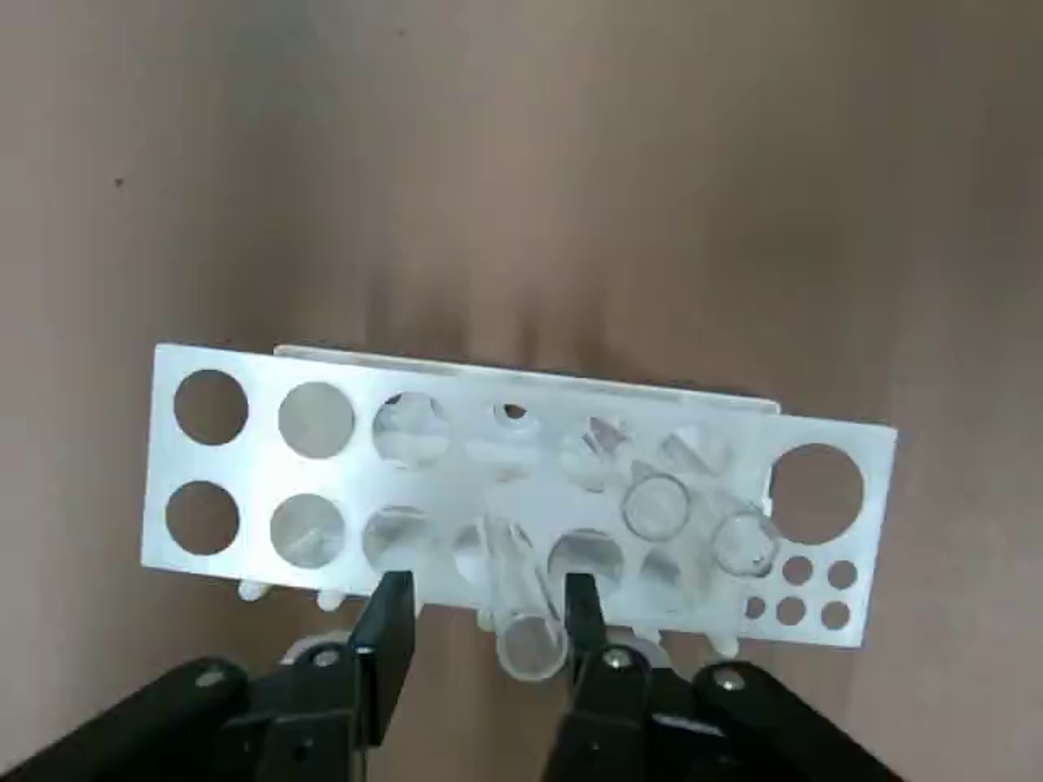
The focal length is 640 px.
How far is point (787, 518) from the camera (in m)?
0.287
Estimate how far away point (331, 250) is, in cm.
27.7
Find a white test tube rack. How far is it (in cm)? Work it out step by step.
Pixel: (522, 491)
Edges: (151, 459), (879, 540)
Span in pixels = √((879 - 151)² + (540 - 459)²) = 732 px
Actual span ≈ 22.0 cm
Distance = focal length · actual span / span in pixels = 640 · 22.0 / 732 = 19.2 cm
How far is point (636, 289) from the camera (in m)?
0.277
